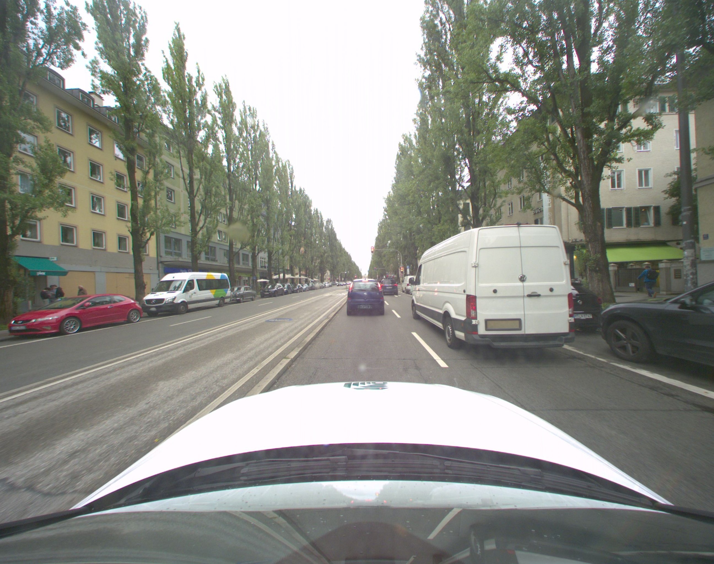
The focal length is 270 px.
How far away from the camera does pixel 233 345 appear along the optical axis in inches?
235

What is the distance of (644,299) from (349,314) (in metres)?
9.01

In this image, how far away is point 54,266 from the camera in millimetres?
18213

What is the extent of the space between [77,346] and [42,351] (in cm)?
63

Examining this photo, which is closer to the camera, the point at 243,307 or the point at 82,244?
the point at 243,307

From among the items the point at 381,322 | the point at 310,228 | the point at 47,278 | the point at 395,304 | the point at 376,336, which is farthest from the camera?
the point at 310,228

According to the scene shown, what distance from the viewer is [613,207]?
21.5 meters

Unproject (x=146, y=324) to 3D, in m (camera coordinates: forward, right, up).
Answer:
(11.74, -9.46, -1.91)

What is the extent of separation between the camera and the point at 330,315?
1109 centimetres

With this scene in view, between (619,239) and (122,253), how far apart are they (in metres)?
42.9

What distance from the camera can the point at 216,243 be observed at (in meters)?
39.7

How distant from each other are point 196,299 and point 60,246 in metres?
12.3

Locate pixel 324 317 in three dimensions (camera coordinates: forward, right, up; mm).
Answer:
(10212, -1435, -1406)

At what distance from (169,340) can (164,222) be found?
52.5 feet

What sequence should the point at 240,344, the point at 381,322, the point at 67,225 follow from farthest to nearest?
the point at 67,225, the point at 381,322, the point at 240,344

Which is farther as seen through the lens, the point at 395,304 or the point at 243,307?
the point at 243,307

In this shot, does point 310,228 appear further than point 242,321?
Yes

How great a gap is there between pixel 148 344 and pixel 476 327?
322 inches

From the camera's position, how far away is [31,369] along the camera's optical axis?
5236 millimetres

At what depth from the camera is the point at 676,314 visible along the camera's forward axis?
13.3ft

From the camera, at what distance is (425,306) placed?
8.24 m

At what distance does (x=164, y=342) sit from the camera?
6712 mm

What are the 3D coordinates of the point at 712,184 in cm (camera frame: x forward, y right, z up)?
(1239, 1626, 439)
